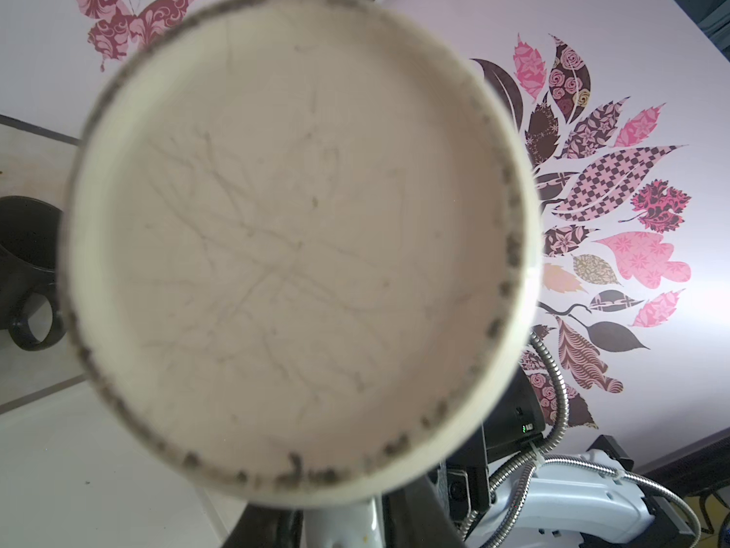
In the photo, the handle at 19,329 is found to the left of the gripper.
The lateral shift required before the jaws line up with the black mug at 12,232 is 314 millimeters left.
Projected onto the approach axis, the distance from the fingertips to the handle at 19,329 comes to 192 millimeters.
Projected onto the approach axis, the distance from the fingertips to the black mug comes to 234 millimeters.
